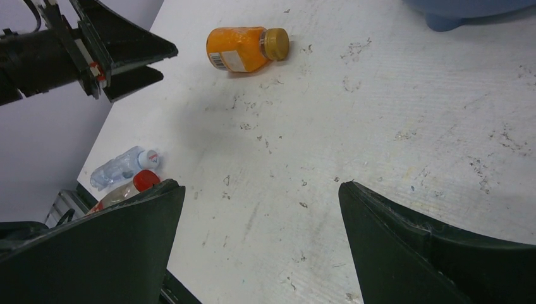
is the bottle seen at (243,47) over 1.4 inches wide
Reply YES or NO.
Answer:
YES
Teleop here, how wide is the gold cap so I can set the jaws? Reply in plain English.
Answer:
Side to side, the width of the gold cap is about 1.4 inches.
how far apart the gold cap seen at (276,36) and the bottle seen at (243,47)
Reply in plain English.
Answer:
The actual distance between the gold cap seen at (276,36) and the bottle seen at (243,47) is close to 1.9 inches.
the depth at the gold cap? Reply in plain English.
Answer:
The camera depth at the gold cap is 14.0 inches.
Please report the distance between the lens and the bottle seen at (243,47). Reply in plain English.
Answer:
Along the camera's viewing axis, the bottle seen at (243,47) is 14.7 inches out.
